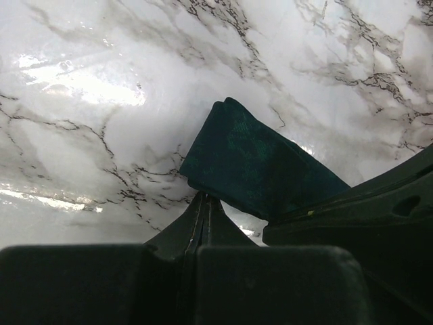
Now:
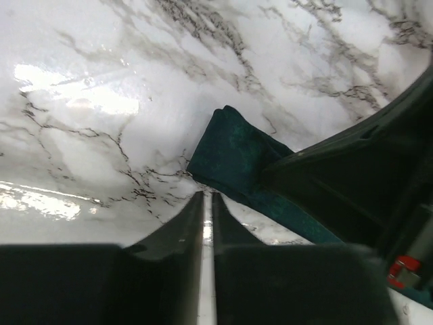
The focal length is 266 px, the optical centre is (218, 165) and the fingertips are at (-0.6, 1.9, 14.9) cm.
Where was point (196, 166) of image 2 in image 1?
[187, 168]
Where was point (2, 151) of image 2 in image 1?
out of view
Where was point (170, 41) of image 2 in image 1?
[162, 18]
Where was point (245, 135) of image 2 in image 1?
[248, 132]
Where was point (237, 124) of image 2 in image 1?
[238, 119]
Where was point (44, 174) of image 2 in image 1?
[15, 172]
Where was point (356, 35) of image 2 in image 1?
[379, 14]
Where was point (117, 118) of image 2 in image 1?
[100, 109]
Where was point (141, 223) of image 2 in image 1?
[129, 228]
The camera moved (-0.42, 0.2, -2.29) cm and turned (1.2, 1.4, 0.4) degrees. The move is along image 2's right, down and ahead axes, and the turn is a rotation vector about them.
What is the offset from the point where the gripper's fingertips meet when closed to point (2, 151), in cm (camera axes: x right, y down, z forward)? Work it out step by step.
Same point in image 1: out of view, so can't triangulate
Depth by eye ≈ 14.1 cm
Right of the camera ≈ -11.6 cm
Down from the camera ≈ -0.8 cm
Offset = (right, down, depth) - fingertips = (-11.6, -0.8, 14.1) - (-0.6, 1.9, 14.9) = (-11.0, -2.7, -0.8) cm
If I closed now, would that point be between the fingertips? no
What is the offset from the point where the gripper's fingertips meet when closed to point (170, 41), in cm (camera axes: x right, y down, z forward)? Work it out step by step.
Same point in image 1: (162, 18)
Lens distortion: small
With the camera's turn undone = (162, 18) rotated by (-1.2, -1.4, -0.4) degrees = (155, 25)
Parallax in y = 25 - 41 = -16 px
Pixels from centre = 25 - 165 = -140 px
Depth = (focal length * move down - pixels from centre * move ahead) / parallax = (266 * 0.2 - (-140) * (-2.29)) / (-16) = (53.2 - 320.6) / (-16) = -267.4 / (-16) = 16.7 cm
Right of the camera = (x - centre x) * depth / focal length = (170 - 218) * 16.7 / 266 = -3.0 cm
Down from the camera = (y - centre y) * depth / focal length = (41 - 165) * 16.7 / 266 = -7.8 cm
Offset = (right, down, depth) - fingertips = (-3.0, -7.8, 16.7) - (-0.6, 1.9, 14.9) = (-2.4, -9.7, 1.8) cm
If I closed now, would that point be between the fingertips? no
